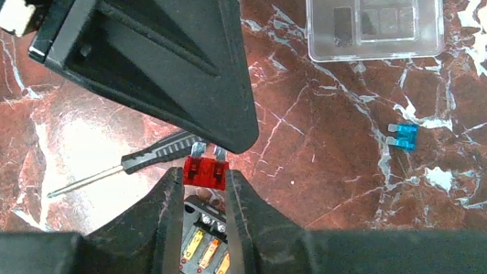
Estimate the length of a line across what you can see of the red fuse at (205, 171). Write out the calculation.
Physical size ≈ 1.2 cm
Opposite edges: (203, 187), (207, 158)
Apparent size = √((207 - 203)² + (187 - 158)²) = 29 px
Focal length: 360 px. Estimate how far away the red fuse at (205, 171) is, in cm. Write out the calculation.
Distance from the camera = focal length · physical size / apparent size = 360 · 1.2 / 29 = 14.9 cm
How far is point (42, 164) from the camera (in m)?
0.291
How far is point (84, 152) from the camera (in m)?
0.287
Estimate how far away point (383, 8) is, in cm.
24.2
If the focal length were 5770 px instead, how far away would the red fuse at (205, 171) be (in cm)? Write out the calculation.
Distance from the camera = focal length · physical size / apparent size = 5770 · 1.2 / 29 = 238.8 cm
